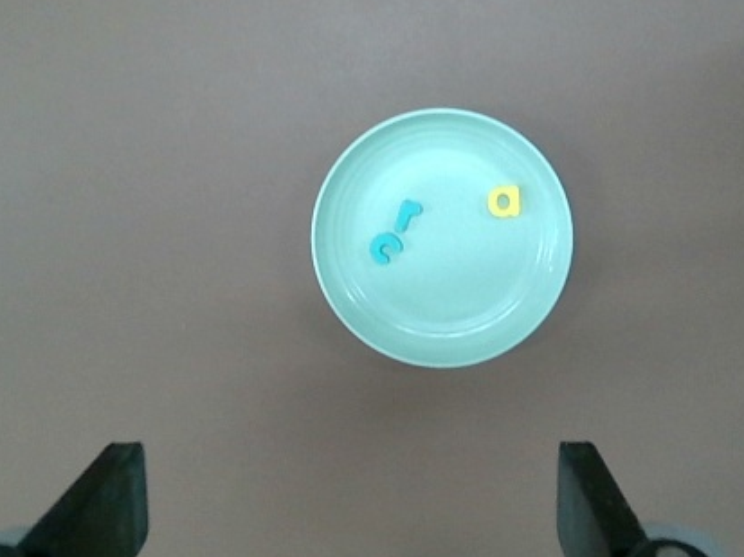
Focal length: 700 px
Along where the gripper points, the separation between its tips and the green plate @ (442,265) is 38.3 cm.
The left/right displacement of the green plate @ (442,265) relative to the tool tip is 4.4 cm right.
